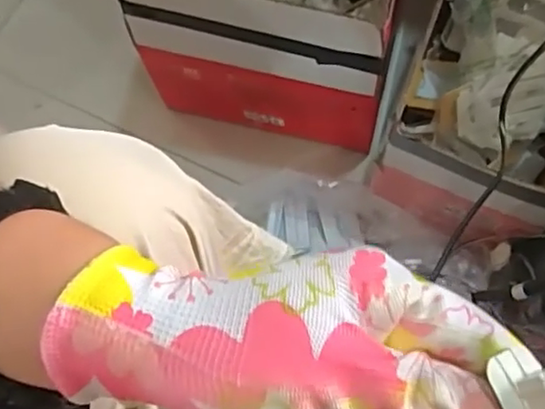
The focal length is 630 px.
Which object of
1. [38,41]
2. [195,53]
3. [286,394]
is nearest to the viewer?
[286,394]

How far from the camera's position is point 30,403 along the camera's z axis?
0.25m

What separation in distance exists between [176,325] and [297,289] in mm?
39

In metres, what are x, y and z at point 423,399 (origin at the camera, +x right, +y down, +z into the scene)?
(0.046, 0.059, 0.186)

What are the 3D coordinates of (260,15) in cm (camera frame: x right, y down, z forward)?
(-0.9, -16.5, 55.4)

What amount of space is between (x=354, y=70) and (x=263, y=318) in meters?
0.44

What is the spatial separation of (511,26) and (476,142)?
0.418 ft

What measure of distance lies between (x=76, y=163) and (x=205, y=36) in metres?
0.32

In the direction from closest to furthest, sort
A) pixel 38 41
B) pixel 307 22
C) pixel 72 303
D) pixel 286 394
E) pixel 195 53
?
pixel 286 394, pixel 72 303, pixel 307 22, pixel 195 53, pixel 38 41

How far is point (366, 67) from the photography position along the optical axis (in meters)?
0.58

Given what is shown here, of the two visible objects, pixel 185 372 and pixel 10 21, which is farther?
pixel 10 21

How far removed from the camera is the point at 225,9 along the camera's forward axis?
561 mm

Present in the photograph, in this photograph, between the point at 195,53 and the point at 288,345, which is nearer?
the point at 288,345

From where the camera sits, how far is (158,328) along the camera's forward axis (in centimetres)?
19.8

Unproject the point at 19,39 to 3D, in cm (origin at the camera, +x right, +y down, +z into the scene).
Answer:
(-31.9, -21.0, 83.9)

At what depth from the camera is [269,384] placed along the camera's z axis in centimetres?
18.2

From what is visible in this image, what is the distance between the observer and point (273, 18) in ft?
1.82

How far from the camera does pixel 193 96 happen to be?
764 mm

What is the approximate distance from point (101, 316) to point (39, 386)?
61mm

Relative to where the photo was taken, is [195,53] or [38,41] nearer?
[195,53]

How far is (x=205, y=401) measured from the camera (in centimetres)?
19.0

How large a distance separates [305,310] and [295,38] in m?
0.42

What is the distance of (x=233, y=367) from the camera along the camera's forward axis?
185mm
